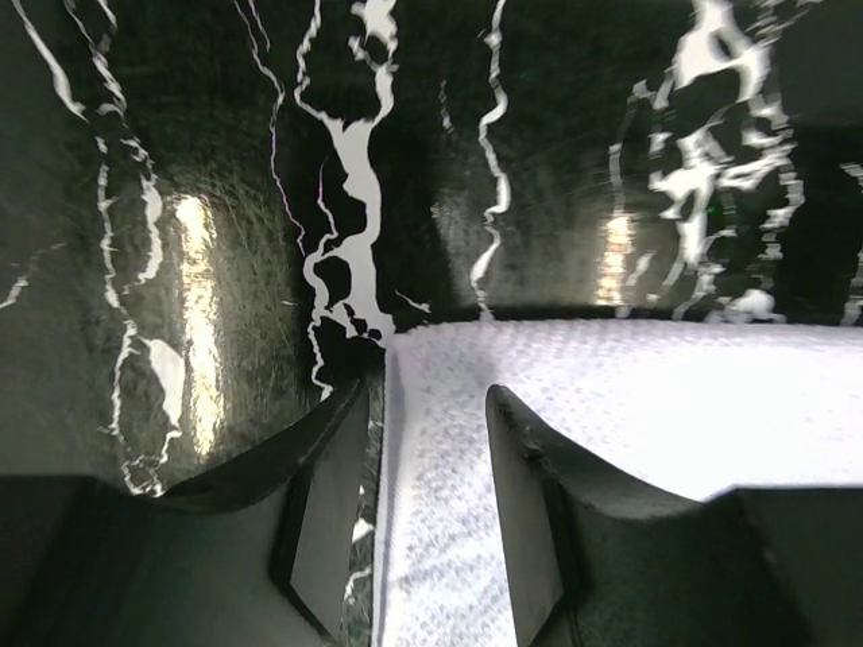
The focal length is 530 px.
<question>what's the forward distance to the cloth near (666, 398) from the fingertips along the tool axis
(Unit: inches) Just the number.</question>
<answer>0.6</answer>
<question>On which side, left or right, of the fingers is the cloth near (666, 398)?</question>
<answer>right</answer>
